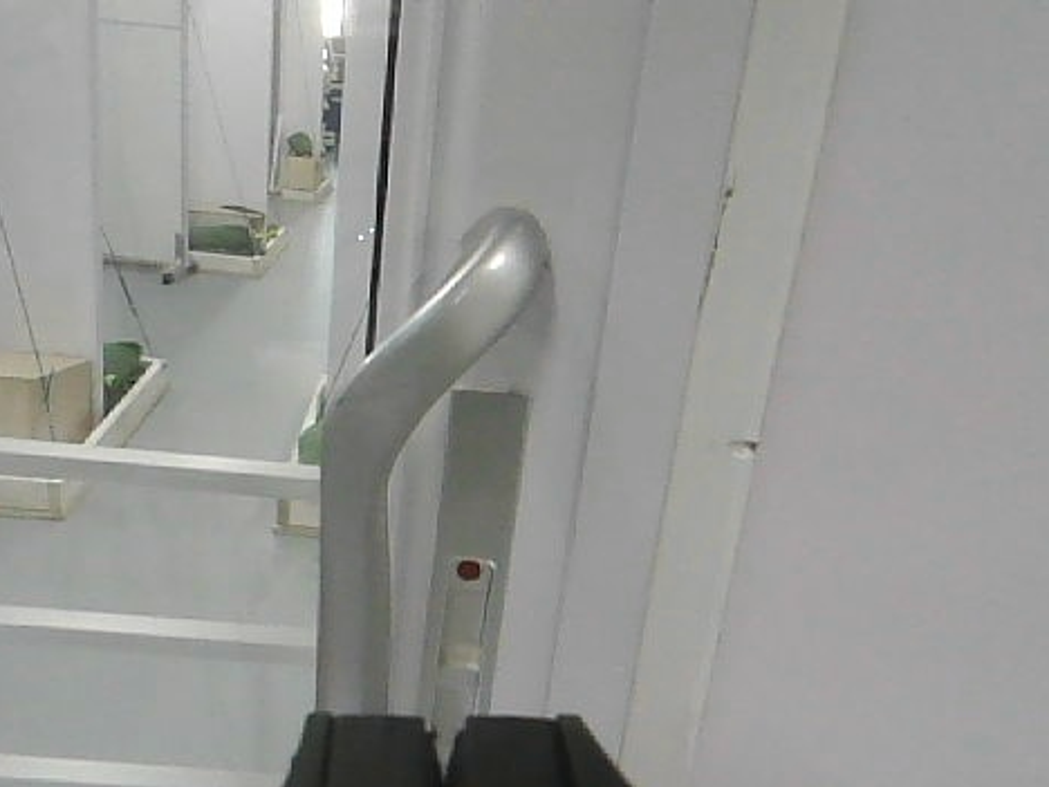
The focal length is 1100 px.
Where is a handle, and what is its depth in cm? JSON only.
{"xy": [467, 315], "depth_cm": 31.5}
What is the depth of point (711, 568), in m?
0.40
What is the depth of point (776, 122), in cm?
34.4
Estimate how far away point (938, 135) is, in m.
0.35
